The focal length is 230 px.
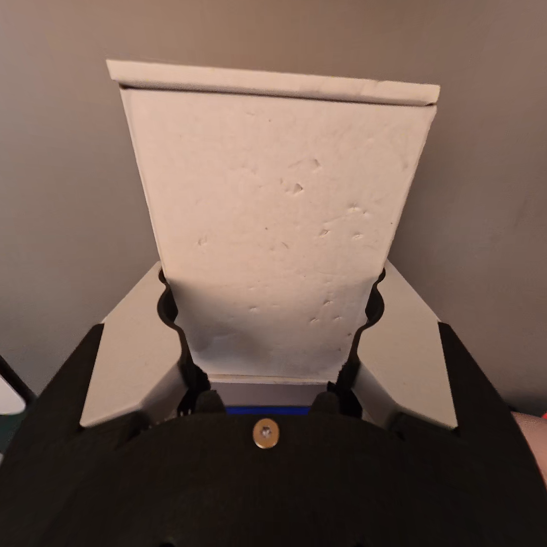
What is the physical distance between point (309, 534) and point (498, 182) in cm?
19.0

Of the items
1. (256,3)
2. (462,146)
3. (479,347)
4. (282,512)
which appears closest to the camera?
(282,512)

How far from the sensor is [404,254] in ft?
0.534

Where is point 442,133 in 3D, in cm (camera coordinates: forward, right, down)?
(12.5, 9.2, -7.6)

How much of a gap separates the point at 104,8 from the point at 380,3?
0.396 feet

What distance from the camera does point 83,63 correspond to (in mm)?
110

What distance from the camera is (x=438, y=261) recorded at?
0.543 feet

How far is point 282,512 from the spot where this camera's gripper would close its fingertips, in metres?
0.126

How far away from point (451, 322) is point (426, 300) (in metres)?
0.038

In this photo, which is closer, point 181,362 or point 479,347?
point 181,362

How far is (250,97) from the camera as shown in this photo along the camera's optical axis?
0.072 m

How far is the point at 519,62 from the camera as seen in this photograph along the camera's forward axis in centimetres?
11.0

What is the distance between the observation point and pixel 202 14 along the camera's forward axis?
10.2 cm

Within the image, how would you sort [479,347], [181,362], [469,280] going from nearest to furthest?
[181,362] → [469,280] → [479,347]

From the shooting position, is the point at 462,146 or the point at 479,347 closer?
the point at 462,146

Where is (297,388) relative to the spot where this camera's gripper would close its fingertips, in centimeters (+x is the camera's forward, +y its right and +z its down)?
(9.1, 2.6, 13.7)

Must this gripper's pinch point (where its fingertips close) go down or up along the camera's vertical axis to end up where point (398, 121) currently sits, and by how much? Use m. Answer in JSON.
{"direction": "up", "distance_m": 0.036}

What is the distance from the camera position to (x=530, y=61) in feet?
0.360

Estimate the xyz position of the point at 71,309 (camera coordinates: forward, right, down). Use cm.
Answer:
(18.7, -16.5, 3.0)

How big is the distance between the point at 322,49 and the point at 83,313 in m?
0.241

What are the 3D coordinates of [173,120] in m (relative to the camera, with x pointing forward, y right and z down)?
(0.076, -0.033, -0.051)

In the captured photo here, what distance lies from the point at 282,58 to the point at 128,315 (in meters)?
0.134

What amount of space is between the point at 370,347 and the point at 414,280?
12.7 centimetres

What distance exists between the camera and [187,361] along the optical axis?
74mm

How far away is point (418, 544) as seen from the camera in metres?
0.037

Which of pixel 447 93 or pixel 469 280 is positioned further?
pixel 469 280

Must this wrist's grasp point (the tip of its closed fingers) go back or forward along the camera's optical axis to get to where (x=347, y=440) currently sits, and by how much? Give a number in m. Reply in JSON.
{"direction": "back", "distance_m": 0.104}
